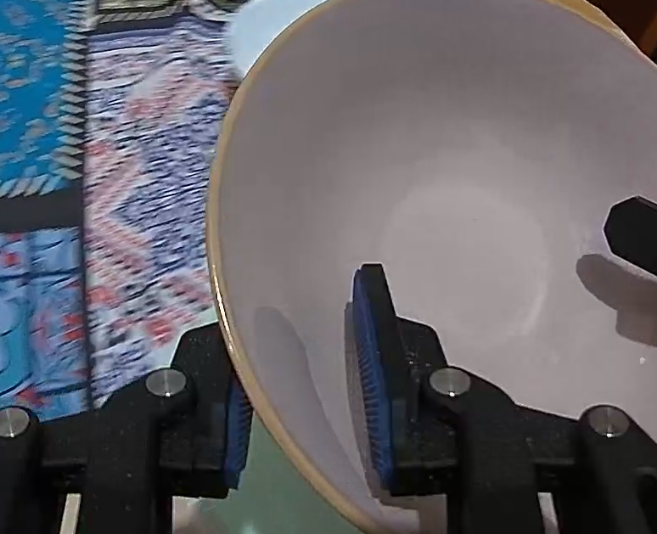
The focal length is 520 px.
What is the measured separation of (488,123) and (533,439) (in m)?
0.097

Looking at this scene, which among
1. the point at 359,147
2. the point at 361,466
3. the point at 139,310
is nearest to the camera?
the point at 361,466

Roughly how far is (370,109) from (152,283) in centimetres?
15.9

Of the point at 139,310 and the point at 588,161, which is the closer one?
the point at 588,161

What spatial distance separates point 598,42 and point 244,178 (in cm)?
11.0

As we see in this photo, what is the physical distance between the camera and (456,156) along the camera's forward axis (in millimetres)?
141

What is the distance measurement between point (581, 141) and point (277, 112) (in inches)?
3.73

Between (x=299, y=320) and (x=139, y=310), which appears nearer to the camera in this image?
(x=299, y=320)

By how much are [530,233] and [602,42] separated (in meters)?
0.060

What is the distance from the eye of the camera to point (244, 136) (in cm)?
9.5

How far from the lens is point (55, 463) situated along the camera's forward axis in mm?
65

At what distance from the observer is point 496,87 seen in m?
0.136

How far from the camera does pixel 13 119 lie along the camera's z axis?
286 mm

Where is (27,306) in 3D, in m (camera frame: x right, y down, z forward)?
(-0.147, 0.027, 0.229)

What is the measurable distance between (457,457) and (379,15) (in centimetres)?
9.8

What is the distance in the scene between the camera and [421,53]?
124mm

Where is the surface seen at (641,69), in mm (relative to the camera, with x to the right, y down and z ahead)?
(94, -53, 126)

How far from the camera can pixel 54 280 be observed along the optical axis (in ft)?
0.785

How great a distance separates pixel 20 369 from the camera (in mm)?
213

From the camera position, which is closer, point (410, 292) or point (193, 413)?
point (193, 413)

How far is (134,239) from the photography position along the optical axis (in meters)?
0.261

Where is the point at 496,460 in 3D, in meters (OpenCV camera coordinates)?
(0.022, 0.027, 0.064)

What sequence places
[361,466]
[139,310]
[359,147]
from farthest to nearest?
[139,310] → [359,147] → [361,466]
